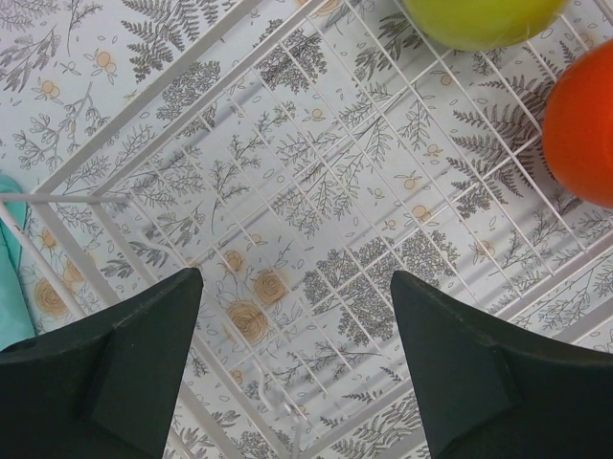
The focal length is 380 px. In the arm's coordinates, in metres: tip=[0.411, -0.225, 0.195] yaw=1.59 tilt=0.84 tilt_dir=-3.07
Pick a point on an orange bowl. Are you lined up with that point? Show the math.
Orange bowl: at (578, 129)
Going straight down, the gripper lands at: (311, 246)
Offset right in the picture ≈ 0.163 m
Offset up in the picture ≈ 0.078 m
Picture right, in the arm's axes = (cos(yaw), sin(yaw)) = (cos(1.59), sin(1.59)) = (-0.019, 1.000)
Picture up, in the arm's axes = (-sin(yaw), cos(yaw)) = (-1.000, -0.019)
Move = offset right × picture right + offset up × picture up = 0.163 × (-0.019, 1.000) + 0.078 × (-1.000, -0.019) = (-0.081, 0.162) m
Target = tip + move = (0.411, -0.225) + (-0.081, 0.162) = (0.330, -0.063) m
Distance to move = √((-0.081)² + 0.162²) = 0.181 m
Lined up (within 0.02 m)? 0.181 ≥ 0.02, so no
